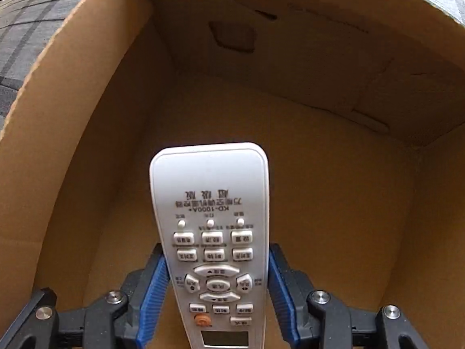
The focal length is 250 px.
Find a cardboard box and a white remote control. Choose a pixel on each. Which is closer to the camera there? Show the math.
Cardboard box: at (392, 128), depth: about 14.2 cm
White remote control: at (210, 194), depth: about 9.6 cm
Comparison: 9.6 < 14.2
Answer: white remote control
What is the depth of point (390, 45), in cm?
8.3
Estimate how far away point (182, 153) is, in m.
0.095
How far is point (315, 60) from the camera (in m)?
0.122
